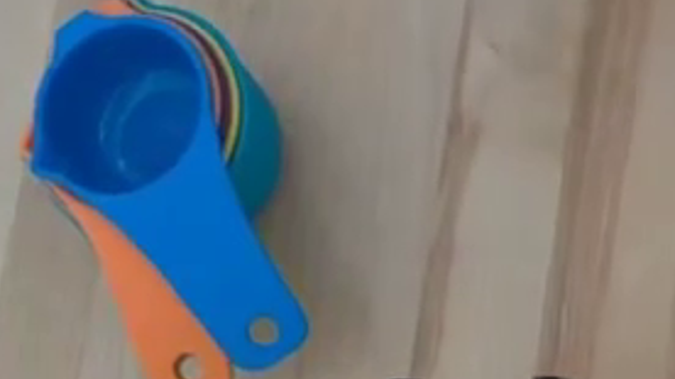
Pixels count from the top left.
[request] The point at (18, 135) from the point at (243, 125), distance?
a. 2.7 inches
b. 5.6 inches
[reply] b
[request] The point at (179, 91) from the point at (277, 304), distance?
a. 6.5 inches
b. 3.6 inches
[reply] b
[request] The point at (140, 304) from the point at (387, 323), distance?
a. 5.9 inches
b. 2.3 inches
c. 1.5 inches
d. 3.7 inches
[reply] d
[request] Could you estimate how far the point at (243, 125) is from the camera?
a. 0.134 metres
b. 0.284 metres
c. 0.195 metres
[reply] b
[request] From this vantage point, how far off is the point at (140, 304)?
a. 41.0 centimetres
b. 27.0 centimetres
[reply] b
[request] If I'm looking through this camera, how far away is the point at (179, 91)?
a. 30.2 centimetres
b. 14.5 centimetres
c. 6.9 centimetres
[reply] a
